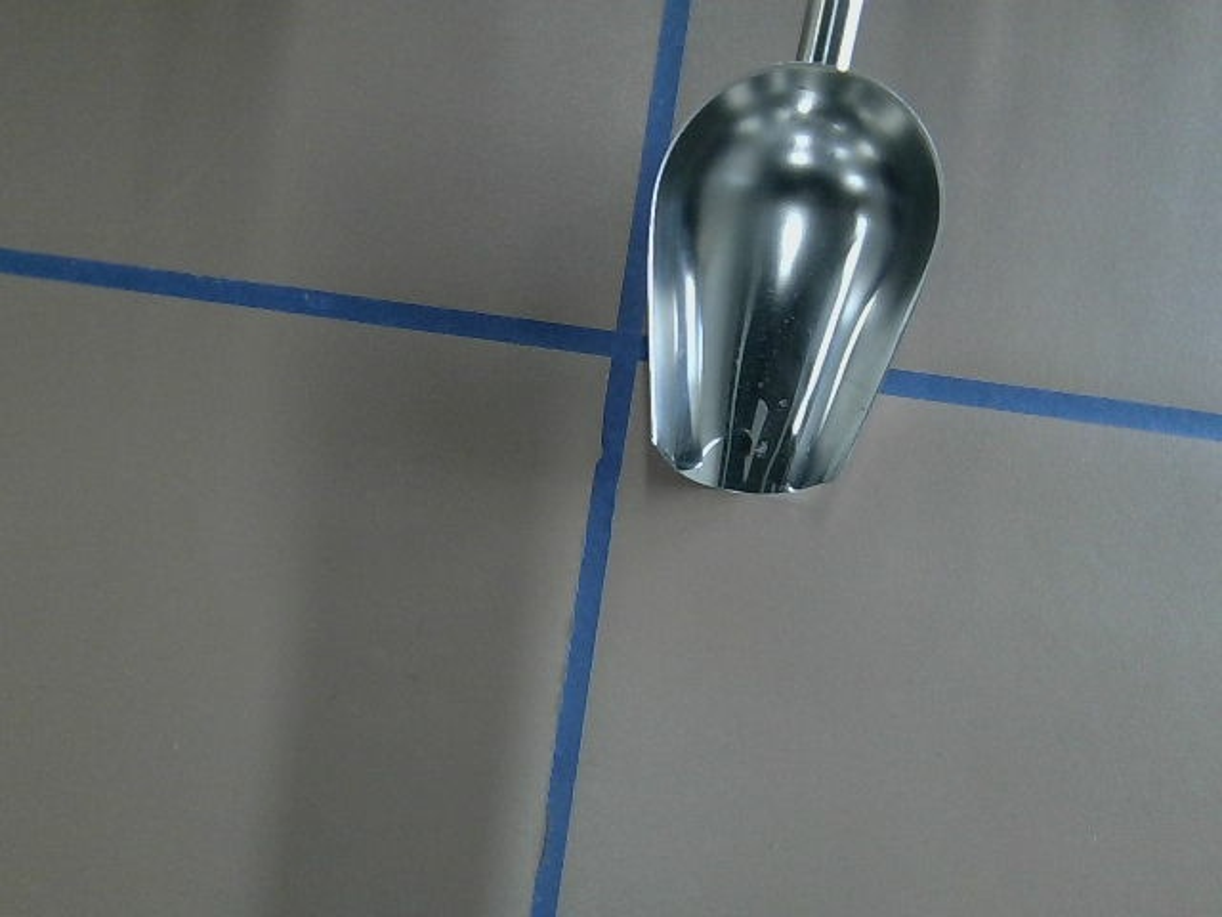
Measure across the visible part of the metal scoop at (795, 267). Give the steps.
Physical span ≈ 14.9 cm
Opposite edges: (795, 60), (795, 493)
Span in pixels = 493 - 60 = 433 px
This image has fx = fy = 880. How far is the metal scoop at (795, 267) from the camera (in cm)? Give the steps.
Depth = focal length × physical span / span in pixels = 880 × 14.9 / 433 = 30.3 cm
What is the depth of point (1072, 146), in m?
0.34
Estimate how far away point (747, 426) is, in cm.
32.4
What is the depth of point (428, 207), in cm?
34.7
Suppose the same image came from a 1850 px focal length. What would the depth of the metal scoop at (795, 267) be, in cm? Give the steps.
Depth = focal length × physical span / span in pixels = 1850 × 14.9 / 433 = 63.7 cm
